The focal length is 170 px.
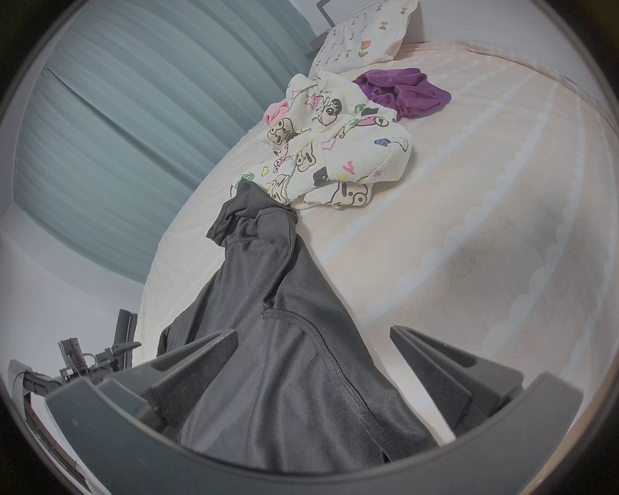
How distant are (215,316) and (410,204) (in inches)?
11.80

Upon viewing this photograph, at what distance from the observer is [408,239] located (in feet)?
0.443

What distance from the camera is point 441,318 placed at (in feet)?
0.315

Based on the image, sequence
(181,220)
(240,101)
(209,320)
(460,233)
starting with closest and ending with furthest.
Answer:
1. (460,233)
2. (209,320)
3. (181,220)
4. (240,101)

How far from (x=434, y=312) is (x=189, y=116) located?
5.293ft

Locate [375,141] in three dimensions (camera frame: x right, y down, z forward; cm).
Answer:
(6.2, -9.8, 13.3)

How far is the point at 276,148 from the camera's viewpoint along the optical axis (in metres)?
0.272

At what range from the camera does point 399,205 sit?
0.153m

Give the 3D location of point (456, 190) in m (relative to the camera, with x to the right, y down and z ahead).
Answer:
(0.142, -0.055, 0.124)

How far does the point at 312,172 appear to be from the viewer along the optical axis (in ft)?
0.603

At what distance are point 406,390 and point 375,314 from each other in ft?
0.208

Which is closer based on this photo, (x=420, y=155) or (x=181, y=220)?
(x=420, y=155)

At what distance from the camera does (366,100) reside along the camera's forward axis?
0.570 feet

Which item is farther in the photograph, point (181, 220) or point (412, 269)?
point (181, 220)

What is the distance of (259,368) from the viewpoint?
0.501 ft

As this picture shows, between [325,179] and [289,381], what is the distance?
8.01 inches

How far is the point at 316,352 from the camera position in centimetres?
13.3

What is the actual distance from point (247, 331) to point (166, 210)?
69.33 inches

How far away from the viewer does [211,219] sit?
0.449m

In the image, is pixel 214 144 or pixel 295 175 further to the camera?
pixel 214 144

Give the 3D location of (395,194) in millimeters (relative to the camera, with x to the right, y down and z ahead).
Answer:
(91, -56, 160)

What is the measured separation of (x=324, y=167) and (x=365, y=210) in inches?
2.48

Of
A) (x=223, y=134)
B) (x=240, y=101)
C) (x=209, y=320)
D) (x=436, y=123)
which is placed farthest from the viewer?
(x=223, y=134)
